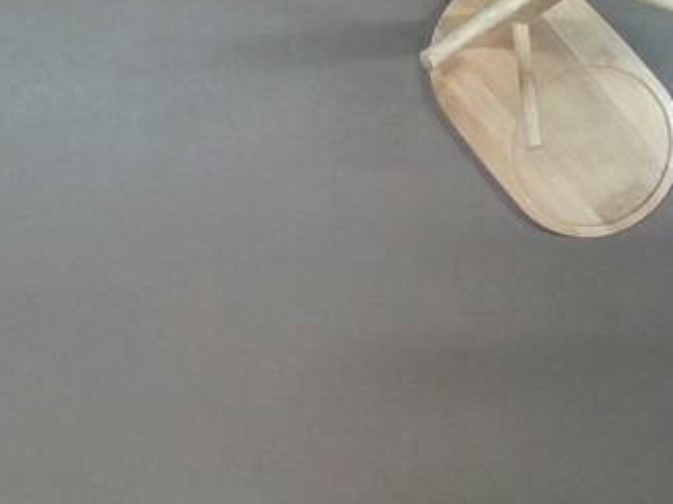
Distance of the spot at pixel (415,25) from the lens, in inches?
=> Roughly 23.8 in.
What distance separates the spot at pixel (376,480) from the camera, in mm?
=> The camera is 647 mm from the spot at pixel (376,480).
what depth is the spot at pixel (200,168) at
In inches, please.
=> 24.3 in from the camera.
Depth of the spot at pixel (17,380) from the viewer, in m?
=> 0.639 m, roughly.
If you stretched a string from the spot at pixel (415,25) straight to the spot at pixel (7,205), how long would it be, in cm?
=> About 34.7 cm.
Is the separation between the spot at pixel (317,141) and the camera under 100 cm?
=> yes
